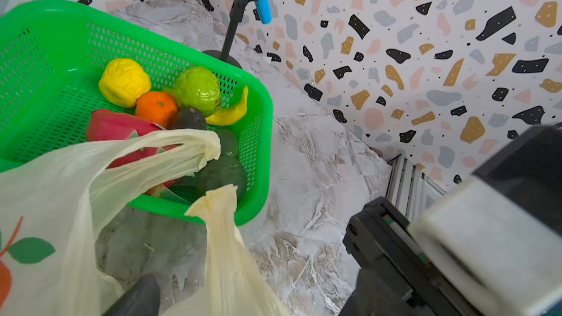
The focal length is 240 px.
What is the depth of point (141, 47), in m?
0.39
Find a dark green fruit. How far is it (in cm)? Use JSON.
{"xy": [223, 172], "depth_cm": 31.6}
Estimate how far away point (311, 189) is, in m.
0.49
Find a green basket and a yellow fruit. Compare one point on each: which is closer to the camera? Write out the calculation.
Green basket: pixel (7, 101), depth ≈ 31.5 cm
Yellow fruit: pixel (124, 82), depth ≈ 36.9 cm
Compare the depths: 31.5 < 36.9
Answer: green basket
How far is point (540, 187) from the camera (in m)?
0.06
